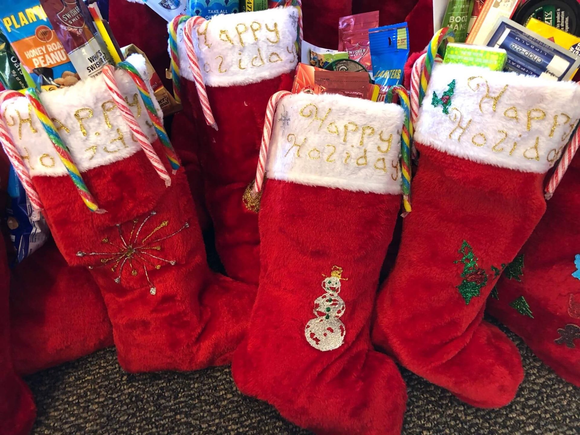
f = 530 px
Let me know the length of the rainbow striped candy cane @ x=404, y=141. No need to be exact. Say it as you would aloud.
fifteen centimetres
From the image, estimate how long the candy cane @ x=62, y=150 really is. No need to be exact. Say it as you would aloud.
fifteen centimetres
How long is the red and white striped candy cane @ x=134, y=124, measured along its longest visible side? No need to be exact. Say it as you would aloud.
fifteen centimetres
